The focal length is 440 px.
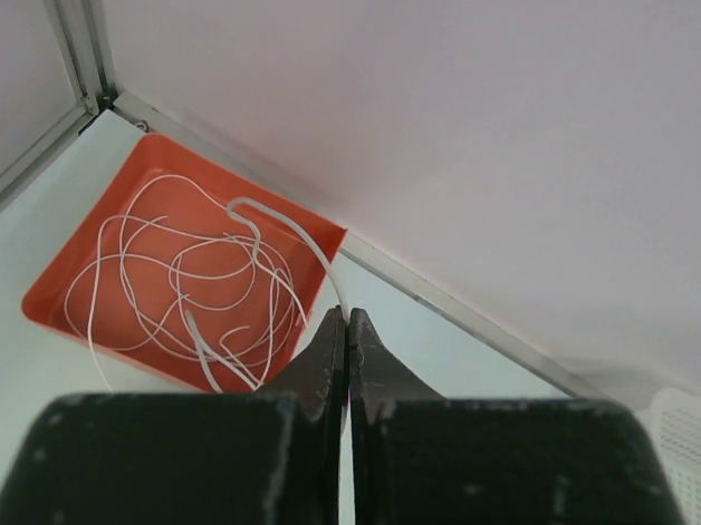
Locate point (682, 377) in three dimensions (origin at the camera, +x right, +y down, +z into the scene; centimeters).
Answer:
(34.4, 11.9, 44.5)

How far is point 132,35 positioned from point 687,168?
0.432m

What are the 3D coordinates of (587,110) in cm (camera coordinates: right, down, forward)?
(14.0, -9.0, 25.6)

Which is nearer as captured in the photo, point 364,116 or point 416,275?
point 364,116

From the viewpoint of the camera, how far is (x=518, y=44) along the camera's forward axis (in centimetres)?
24.2

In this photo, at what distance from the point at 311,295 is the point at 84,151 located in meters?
0.255

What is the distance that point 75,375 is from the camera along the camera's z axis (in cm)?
35.0

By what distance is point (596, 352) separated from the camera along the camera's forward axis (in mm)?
478

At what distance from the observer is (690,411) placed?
1.493 ft

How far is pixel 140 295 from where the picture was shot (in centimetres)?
38.4

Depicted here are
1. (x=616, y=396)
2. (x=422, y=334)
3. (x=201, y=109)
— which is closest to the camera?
(x=201, y=109)

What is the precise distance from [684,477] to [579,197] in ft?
1.532

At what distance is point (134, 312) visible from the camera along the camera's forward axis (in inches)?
14.89

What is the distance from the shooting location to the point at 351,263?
18.57 inches

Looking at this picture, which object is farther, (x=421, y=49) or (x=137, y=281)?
(x=137, y=281)

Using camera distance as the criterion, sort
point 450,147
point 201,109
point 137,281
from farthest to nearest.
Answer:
point 201,109, point 137,281, point 450,147

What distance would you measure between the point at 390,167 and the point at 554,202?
0.133 metres

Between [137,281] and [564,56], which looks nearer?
[564,56]

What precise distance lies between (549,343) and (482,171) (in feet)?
0.903

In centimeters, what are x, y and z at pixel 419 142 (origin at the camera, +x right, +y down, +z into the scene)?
(5.3, -9.2, 33.5)

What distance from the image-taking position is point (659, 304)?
0.369 metres

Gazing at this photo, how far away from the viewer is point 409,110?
0.315m

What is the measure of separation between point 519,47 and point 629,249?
0.184m
